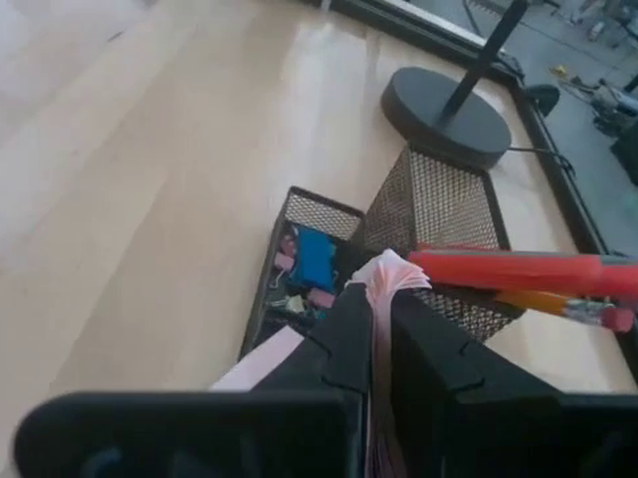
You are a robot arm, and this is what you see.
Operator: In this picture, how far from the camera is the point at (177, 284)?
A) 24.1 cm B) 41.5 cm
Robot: A)
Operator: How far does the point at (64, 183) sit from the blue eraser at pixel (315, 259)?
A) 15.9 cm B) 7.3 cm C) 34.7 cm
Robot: A)
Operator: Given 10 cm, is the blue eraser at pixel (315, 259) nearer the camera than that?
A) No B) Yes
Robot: A)
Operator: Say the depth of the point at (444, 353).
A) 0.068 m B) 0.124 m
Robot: A)
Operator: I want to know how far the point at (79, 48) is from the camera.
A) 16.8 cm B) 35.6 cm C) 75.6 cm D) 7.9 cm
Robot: B)
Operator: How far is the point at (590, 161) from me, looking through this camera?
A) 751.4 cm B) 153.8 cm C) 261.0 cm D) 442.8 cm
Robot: C)
